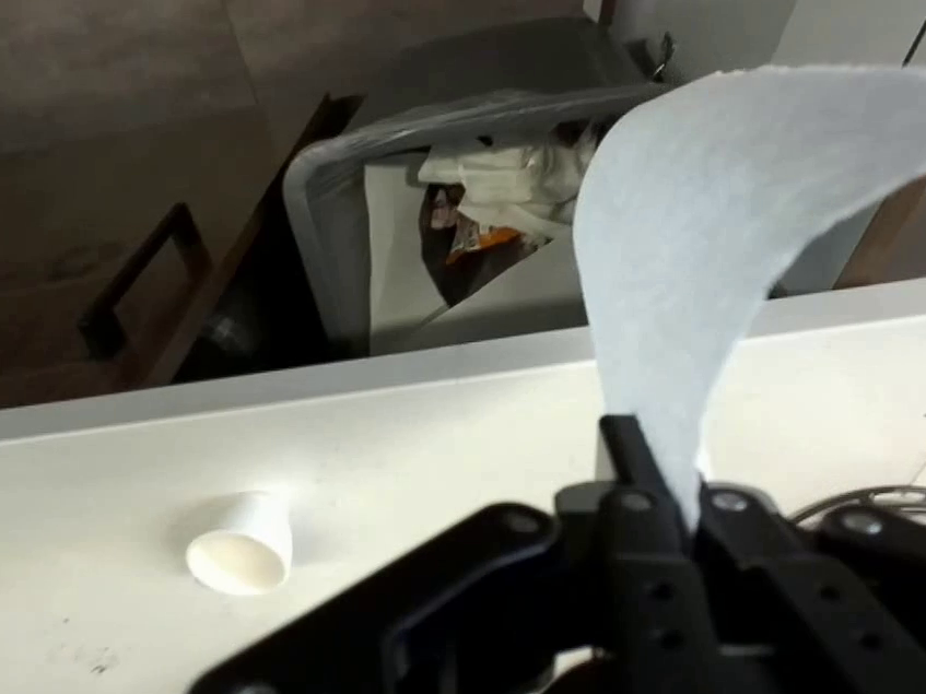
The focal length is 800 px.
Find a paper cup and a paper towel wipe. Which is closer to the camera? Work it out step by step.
Paper cup: pixel (241, 553), depth ≈ 51.6 cm
Paper towel wipe: pixel (746, 160), depth ≈ 14.7 cm
Compare the depths: 14.7 < 51.6
Closer: paper towel wipe
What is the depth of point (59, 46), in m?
1.25
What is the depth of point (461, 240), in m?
1.02
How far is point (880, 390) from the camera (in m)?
0.47
